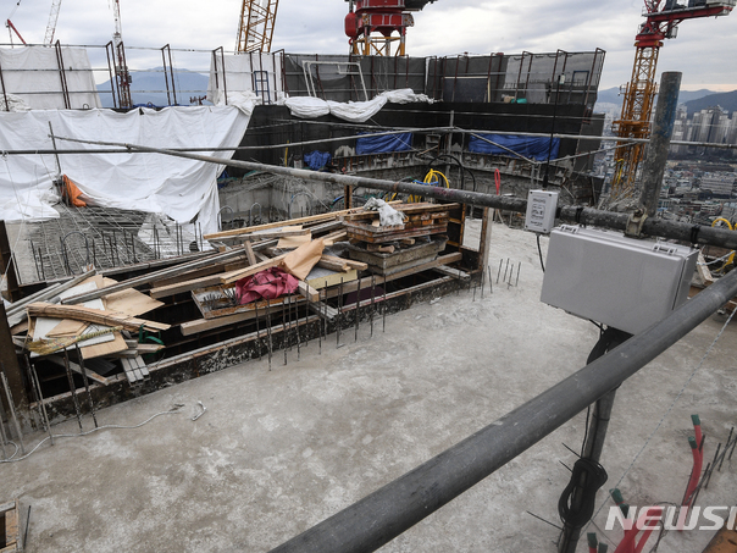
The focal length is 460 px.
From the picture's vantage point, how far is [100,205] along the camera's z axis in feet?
43.7

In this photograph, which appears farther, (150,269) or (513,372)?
(150,269)

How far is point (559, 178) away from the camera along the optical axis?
17.0 m

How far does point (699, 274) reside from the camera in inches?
322

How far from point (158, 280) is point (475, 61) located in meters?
23.1

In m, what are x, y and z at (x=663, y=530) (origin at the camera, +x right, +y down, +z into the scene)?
(2.40, 2.07, 3.88)

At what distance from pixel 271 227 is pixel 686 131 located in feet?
27.9

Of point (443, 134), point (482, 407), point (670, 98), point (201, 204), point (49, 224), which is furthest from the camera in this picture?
point (443, 134)

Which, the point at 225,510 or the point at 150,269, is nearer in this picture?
the point at 225,510

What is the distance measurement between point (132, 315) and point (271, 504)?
3333 mm

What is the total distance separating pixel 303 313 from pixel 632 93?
36498mm

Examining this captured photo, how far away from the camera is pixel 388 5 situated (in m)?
29.8

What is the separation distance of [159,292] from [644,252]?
5863 millimetres

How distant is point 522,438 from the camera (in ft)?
3.69

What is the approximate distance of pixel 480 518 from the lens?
13.1ft

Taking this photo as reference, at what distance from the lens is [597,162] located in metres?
21.0

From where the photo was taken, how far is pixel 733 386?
6100mm

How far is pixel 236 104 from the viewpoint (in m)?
16.8

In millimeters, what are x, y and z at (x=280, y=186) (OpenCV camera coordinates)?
(-3624, -3674, 18640)

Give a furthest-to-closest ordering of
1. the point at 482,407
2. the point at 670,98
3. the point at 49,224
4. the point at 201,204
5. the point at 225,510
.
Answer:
1. the point at 201,204
2. the point at 49,224
3. the point at 482,407
4. the point at 225,510
5. the point at 670,98

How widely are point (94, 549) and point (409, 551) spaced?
247cm

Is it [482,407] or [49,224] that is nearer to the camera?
[482,407]

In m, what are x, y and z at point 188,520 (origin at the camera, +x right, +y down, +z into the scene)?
(-1.52, 2.05, 3.82)
